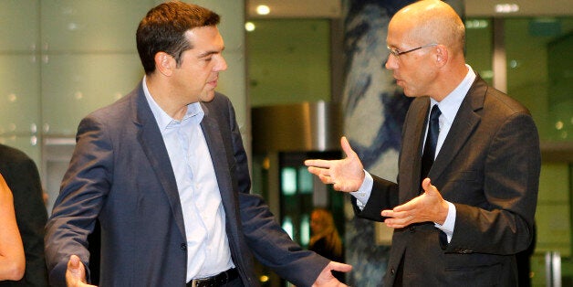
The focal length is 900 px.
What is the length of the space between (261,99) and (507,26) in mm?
3248

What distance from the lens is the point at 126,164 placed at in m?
3.20

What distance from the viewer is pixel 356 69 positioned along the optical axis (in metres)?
7.14

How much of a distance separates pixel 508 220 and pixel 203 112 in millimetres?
1212

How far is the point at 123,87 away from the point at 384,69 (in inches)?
137

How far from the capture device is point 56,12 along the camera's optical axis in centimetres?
952

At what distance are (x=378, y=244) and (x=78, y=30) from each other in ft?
14.0

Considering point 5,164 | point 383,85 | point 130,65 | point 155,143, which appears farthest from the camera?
point 130,65

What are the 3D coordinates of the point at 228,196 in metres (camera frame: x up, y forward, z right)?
(-0.19, 3.33, -0.22)

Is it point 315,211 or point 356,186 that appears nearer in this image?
point 356,186

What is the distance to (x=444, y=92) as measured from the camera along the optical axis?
358 cm

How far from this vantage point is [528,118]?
3.34 metres

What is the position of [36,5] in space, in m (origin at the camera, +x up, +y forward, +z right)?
(1.45, 9.48, -2.65)

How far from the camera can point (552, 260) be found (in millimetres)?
10188

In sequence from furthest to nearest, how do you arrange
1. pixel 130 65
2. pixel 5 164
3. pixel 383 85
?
1. pixel 130 65
2. pixel 383 85
3. pixel 5 164

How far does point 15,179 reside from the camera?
4309 millimetres

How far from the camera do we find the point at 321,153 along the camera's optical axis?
11008mm

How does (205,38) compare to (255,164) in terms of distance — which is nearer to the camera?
(205,38)

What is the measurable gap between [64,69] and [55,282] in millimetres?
6861

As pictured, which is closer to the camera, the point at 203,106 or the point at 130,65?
the point at 203,106

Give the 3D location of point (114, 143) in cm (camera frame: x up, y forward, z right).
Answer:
(0, 320, -61)

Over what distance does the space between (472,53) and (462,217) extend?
8435mm

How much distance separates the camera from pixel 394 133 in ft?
22.9
